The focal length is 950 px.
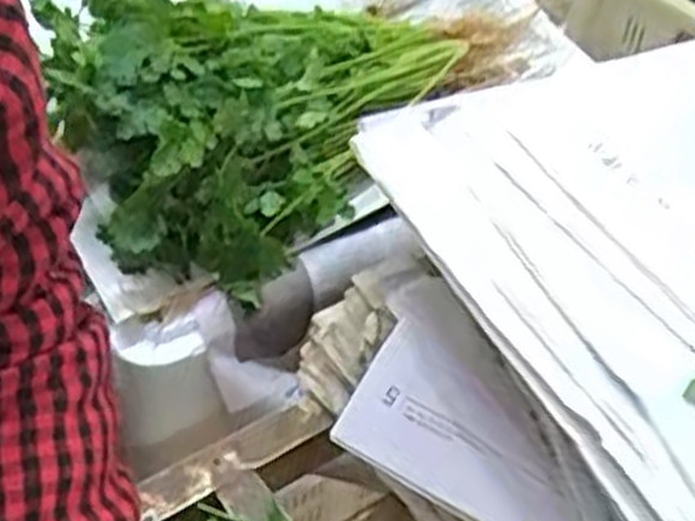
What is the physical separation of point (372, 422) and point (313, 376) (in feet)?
0.22

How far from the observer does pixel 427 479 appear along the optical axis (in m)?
0.45

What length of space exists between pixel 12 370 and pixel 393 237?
0.958ft

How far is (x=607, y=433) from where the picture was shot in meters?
0.36

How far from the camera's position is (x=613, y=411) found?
368 millimetres

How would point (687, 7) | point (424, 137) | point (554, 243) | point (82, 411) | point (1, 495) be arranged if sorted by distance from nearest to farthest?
point (1, 495), point (82, 411), point (554, 243), point (424, 137), point (687, 7)

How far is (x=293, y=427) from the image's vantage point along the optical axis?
0.51 metres

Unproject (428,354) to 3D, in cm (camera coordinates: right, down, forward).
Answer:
(4.1, 4.8, 48.3)

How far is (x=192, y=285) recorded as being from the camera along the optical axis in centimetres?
56.7

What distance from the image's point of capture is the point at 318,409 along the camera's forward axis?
517 mm

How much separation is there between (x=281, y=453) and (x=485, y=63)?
337 millimetres

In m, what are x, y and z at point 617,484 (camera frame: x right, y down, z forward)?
(0.100, 0.083, 0.354)

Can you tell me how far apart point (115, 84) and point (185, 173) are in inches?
2.49

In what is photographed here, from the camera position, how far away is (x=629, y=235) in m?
0.43

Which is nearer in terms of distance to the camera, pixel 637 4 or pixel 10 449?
pixel 10 449

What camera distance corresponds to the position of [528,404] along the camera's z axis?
0.46 metres

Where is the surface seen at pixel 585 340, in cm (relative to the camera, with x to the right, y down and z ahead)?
(9.7, 3.2, 39.0)

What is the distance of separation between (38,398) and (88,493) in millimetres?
42

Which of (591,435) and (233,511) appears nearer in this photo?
(591,435)

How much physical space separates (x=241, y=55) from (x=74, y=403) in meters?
0.28

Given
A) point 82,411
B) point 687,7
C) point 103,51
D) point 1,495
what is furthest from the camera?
point 687,7

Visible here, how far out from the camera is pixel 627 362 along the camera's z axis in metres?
0.38

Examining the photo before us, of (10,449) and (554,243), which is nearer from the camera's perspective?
(10,449)
